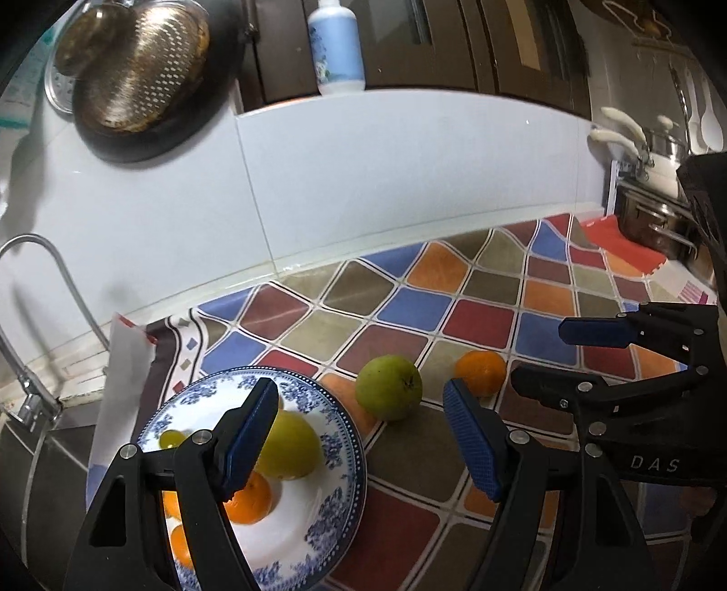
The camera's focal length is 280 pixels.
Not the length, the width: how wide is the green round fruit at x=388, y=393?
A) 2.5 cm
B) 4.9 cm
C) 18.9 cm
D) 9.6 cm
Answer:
B)
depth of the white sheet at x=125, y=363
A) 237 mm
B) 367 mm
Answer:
A)
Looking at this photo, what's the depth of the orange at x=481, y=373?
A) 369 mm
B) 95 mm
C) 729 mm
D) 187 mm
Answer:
D)
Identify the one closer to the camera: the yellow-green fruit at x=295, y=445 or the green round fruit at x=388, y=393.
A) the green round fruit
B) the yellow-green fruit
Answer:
B)
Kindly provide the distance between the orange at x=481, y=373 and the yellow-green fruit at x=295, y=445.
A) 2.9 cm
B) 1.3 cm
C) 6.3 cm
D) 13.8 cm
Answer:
D)
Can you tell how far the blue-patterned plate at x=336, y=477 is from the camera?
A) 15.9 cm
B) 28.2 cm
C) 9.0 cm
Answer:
A)
